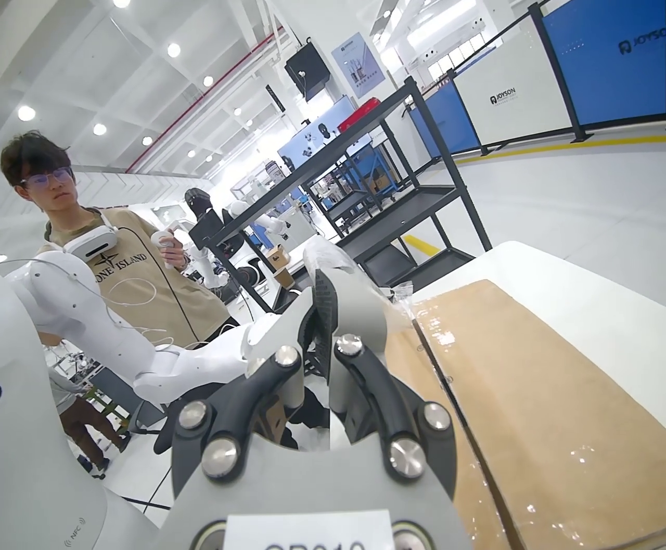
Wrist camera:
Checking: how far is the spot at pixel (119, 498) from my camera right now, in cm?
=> About 40.1 cm
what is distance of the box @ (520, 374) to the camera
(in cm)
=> About 24.0 cm
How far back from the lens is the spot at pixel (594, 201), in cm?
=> About 126.9 cm
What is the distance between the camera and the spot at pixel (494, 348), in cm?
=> About 27.7 cm
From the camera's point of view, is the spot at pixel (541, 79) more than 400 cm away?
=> No
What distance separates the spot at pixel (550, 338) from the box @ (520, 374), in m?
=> About 0.053 m
